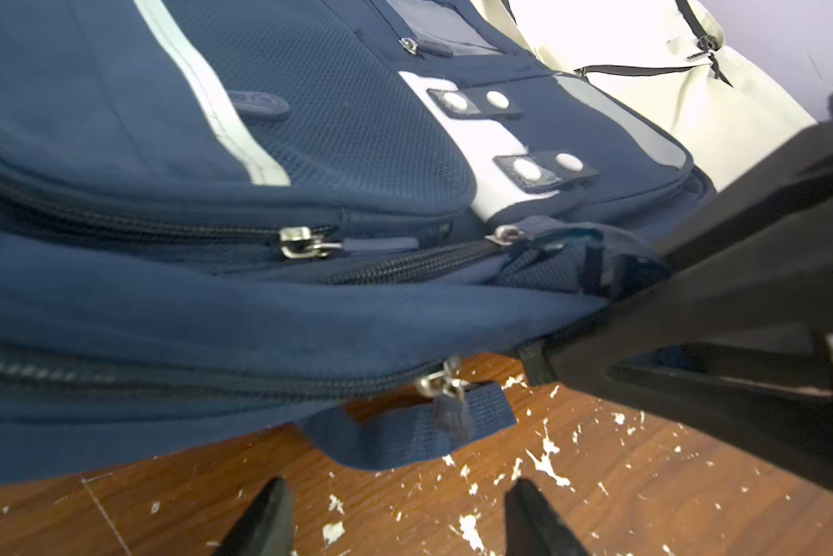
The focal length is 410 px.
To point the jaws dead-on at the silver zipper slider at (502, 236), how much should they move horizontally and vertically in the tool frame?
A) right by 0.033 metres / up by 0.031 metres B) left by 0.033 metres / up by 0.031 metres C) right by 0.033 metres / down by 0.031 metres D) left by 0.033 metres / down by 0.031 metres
A) right by 0.033 metres / up by 0.031 metres
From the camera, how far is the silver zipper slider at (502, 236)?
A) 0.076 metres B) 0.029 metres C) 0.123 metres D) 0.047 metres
C) 0.123 metres
